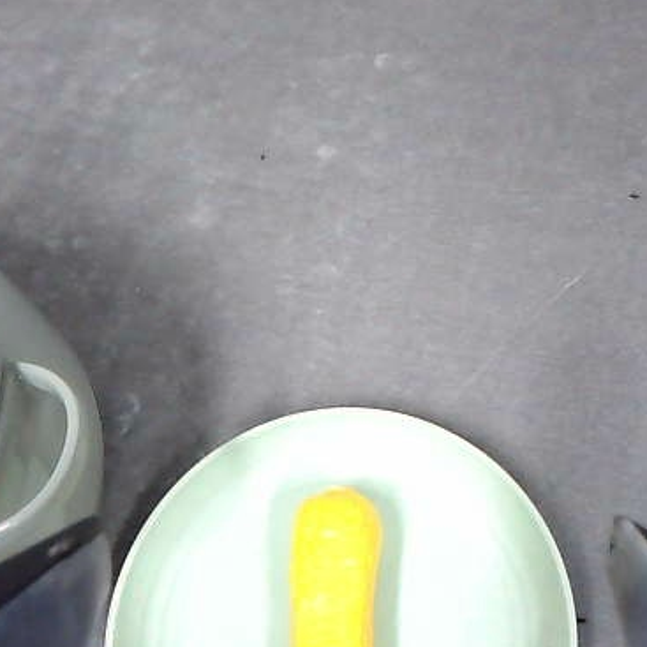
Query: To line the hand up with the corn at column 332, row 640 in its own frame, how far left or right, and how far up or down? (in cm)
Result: left by 1.1 centimeters and down by 14.2 centimeters
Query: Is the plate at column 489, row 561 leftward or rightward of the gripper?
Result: right
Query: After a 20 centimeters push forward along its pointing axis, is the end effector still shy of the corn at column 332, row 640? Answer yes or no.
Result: no
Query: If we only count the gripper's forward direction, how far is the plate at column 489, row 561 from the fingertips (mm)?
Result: 194 millimeters
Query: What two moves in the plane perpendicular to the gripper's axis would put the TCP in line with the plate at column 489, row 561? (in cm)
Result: right by 6.0 centimeters and down by 13.5 centimeters
